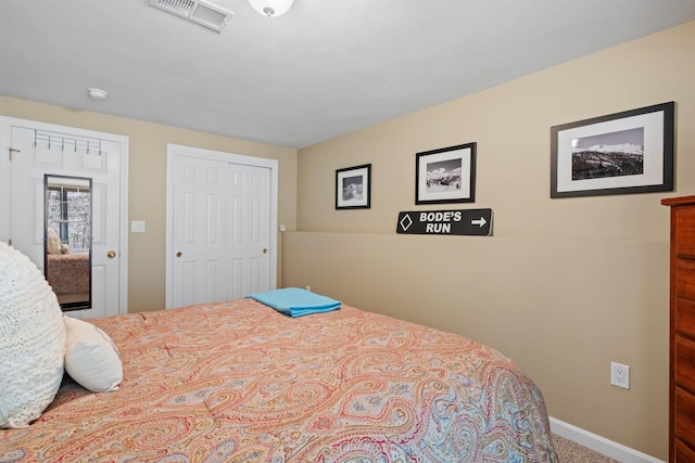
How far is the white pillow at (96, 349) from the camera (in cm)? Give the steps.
Opposite edges: (92, 324), (92, 391)
Physical span ≈ 21.4 cm
Span in pixels = 391 − 324 = 67 px
Focal length ≈ 340 px
Depth = focal length × physical span ÷ span in pixels = 340 × 21.4 ÷ 67 = 108.6 cm
